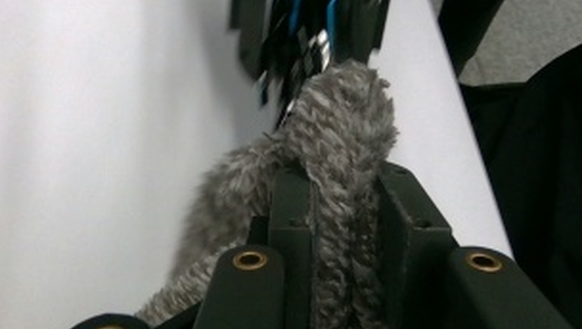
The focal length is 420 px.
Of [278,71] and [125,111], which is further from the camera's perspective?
[125,111]

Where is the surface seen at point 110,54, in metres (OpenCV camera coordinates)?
(-0.088, -0.054, 0.206)

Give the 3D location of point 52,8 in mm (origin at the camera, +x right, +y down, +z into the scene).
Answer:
(-120, -79, 212)

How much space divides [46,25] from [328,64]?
0.485 feet

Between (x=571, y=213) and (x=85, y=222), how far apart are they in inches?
11.25

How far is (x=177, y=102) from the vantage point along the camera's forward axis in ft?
0.66

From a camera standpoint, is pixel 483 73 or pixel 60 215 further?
pixel 483 73

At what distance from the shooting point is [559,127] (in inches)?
12.40

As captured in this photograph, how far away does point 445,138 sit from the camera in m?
0.21

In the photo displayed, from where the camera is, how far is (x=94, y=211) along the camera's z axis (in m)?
0.18

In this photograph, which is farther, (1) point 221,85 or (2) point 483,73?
(2) point 483,73

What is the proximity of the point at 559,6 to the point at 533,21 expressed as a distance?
0.12 meters

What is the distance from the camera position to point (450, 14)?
398 mm

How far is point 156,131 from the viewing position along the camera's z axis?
0.19 m

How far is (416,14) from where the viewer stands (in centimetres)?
23.7

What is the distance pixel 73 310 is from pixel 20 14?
0.15 m

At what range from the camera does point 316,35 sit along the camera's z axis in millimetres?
156
